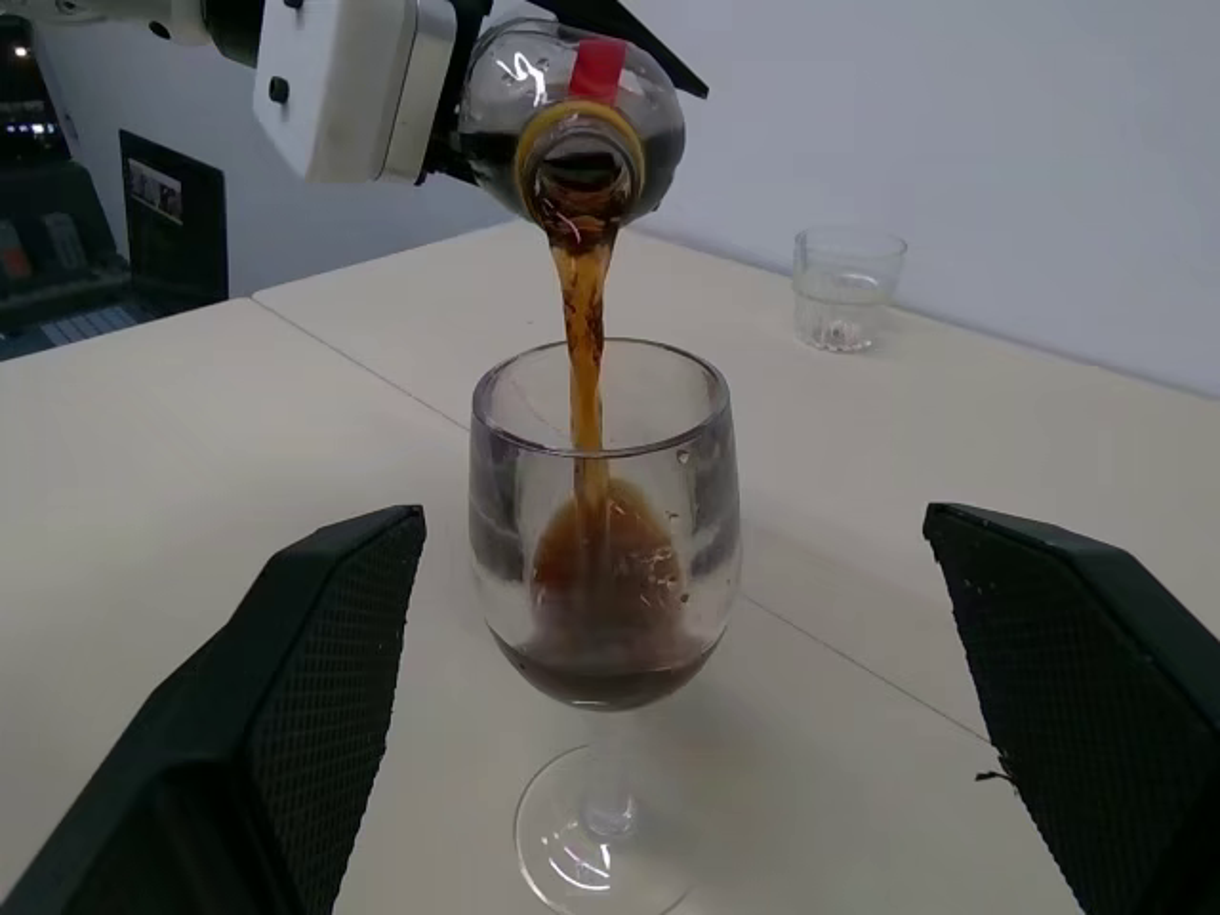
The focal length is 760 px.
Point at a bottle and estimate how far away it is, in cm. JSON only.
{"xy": [569, 109], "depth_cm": 16.0}
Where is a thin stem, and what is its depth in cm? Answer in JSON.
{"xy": [607, 809], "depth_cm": 26.4}
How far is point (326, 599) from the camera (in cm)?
7.0
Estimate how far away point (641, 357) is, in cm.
18.3
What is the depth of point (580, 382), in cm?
18.3
